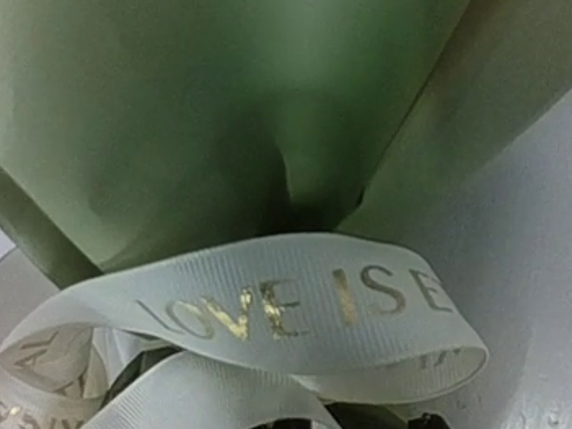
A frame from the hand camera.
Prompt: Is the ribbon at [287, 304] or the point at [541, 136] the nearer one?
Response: That would be the ribbon at [287, 304].

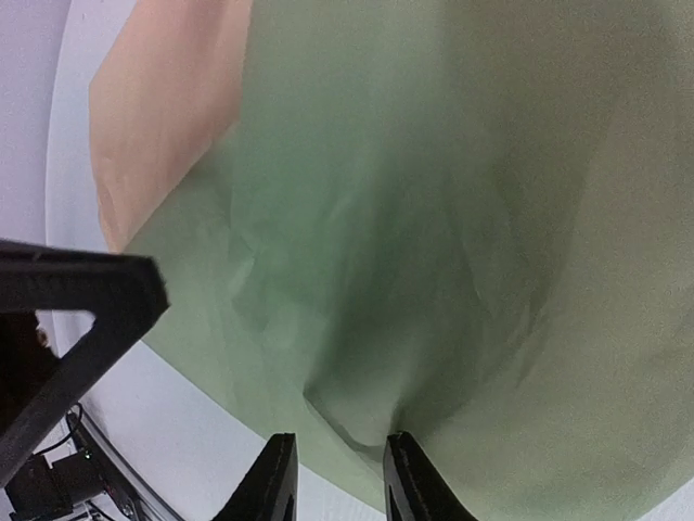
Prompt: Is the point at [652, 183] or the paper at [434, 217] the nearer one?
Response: That would be the point at [652, 183].

